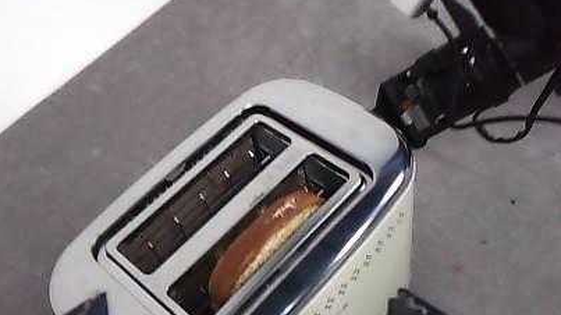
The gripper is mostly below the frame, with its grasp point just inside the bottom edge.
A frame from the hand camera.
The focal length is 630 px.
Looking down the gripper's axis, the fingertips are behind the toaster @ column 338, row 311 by 25 centimetres.
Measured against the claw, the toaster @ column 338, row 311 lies right.
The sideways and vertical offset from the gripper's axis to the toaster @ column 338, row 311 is 6 centimetres to the right and 16 centimetres down.
